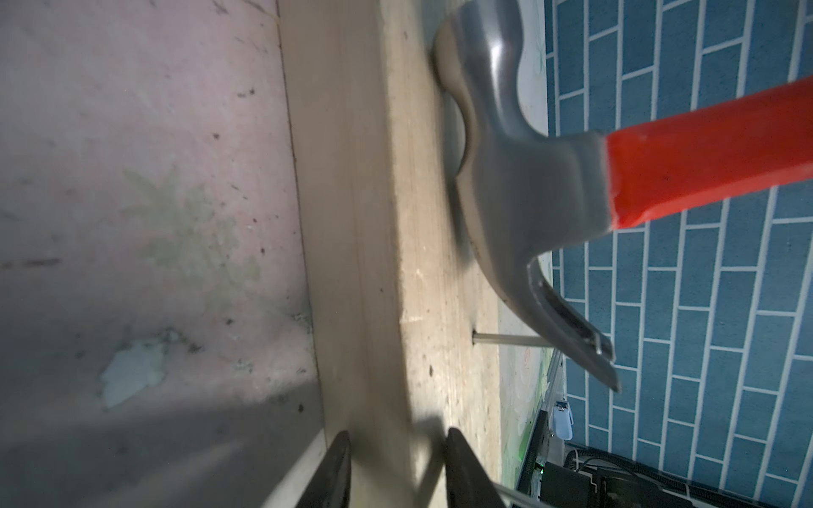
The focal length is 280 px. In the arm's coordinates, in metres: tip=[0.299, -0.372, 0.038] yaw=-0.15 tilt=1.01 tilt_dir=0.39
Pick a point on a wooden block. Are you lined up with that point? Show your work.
Wooden block: at (402, 295)
Where the gripper would land, going straight down: (397, 433)
Offset right in the image ~ -0.016 m
Offset up in the image ~ 0.045 m
Image right, in the arm's axes = (cos(yaw), sin(yaw)) = (cos(-0.15), sin(-0.15)) = (0.989, -0.149)
Image up, in the arm's axes = (-sin(yaw), cos(yaw)) = (0.149, 0.989)
Move = offset right * image right + offset up * image up = -0.016 * (0.989, -0.149) + 0.045 * (0.149, 0.989) = (-0.009, 0.047) m
New position = tip + move = (0.299, -0.372) + (-0.009, 0.047) = (0.290, -0.325) m
Length of the move = sqrt((-0.009)**2 + 0.047**2) = 0.048 m
Lined up (within 0.02 m)? 0.048 >= 0.02, so no
